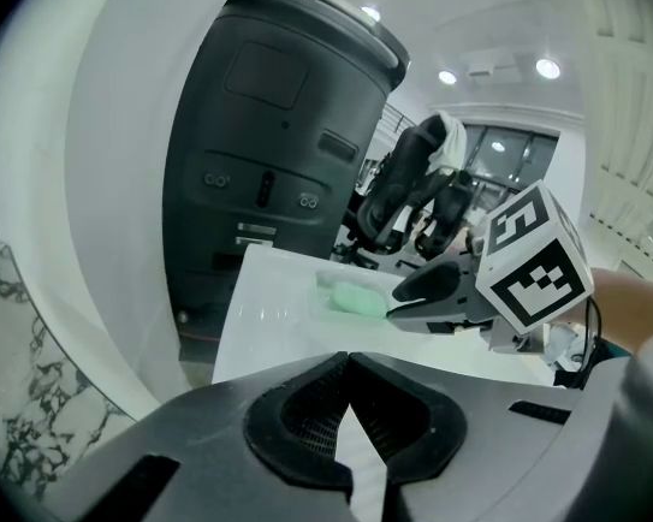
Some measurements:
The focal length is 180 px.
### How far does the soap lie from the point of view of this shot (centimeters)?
The soap has a depth from the camera of 24.8 centimetres.

